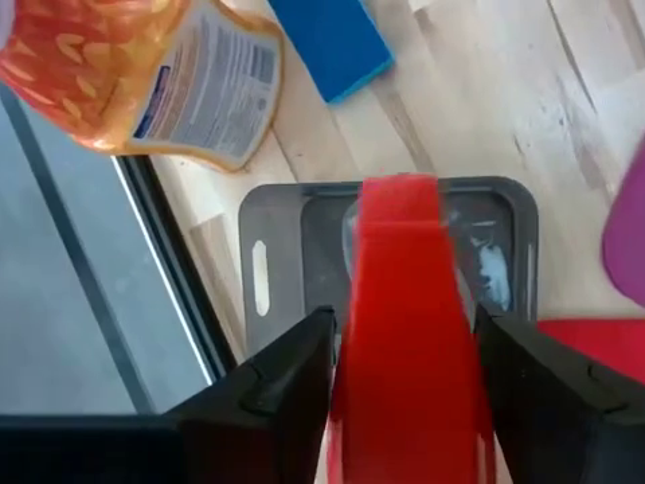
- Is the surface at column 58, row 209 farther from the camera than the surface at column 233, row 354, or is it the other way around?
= surface at column 58, row 209
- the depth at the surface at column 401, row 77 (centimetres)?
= 33
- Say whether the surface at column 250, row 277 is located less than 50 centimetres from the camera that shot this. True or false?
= True
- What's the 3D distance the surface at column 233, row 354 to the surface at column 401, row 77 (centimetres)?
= 29
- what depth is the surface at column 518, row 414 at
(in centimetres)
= 8
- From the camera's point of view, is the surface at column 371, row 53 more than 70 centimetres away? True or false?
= False
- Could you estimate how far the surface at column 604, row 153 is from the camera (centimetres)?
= 29
